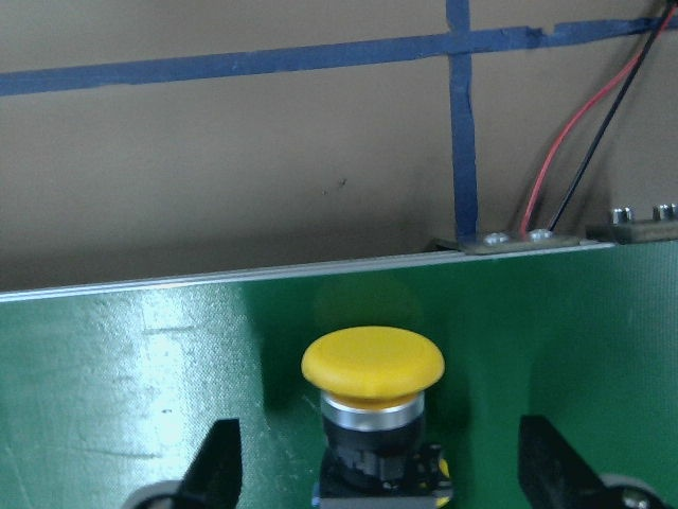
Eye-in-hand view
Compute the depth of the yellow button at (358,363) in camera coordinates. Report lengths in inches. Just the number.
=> 5.6
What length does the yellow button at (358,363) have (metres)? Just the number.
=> 0.042
